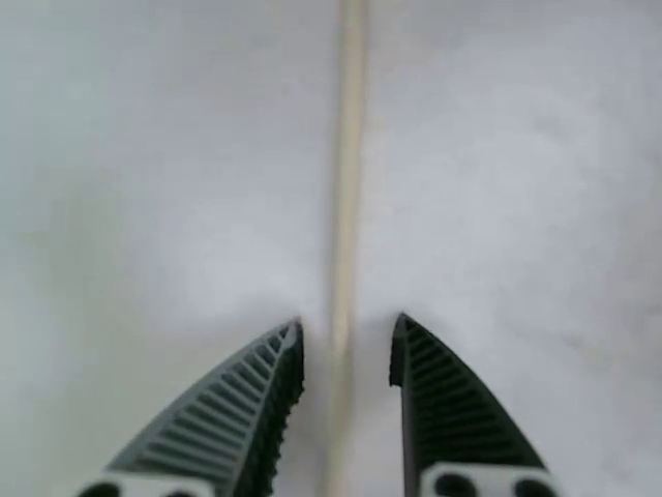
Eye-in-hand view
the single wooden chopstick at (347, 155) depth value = 111 millimeters
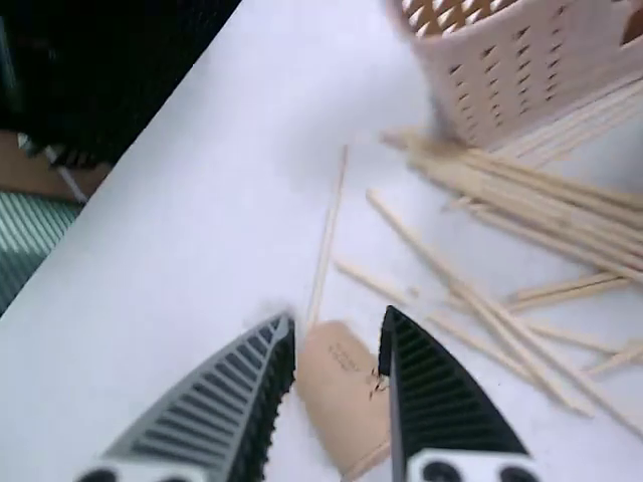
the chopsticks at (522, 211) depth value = 295 millimeters
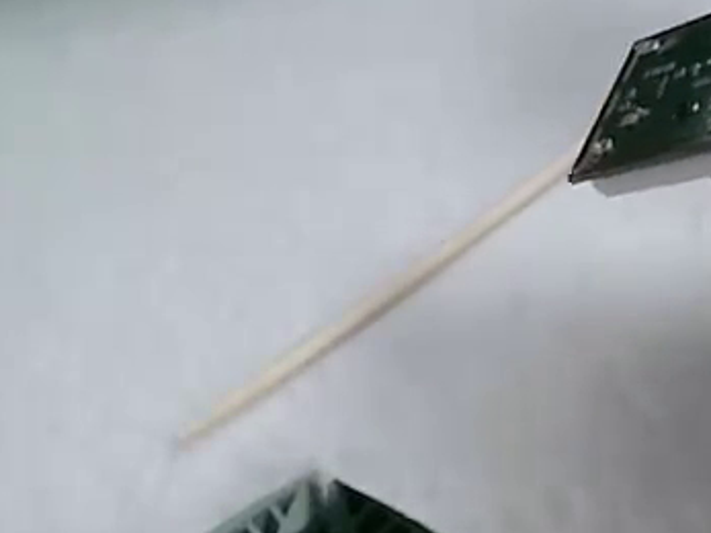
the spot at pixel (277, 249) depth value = 293 millimeters
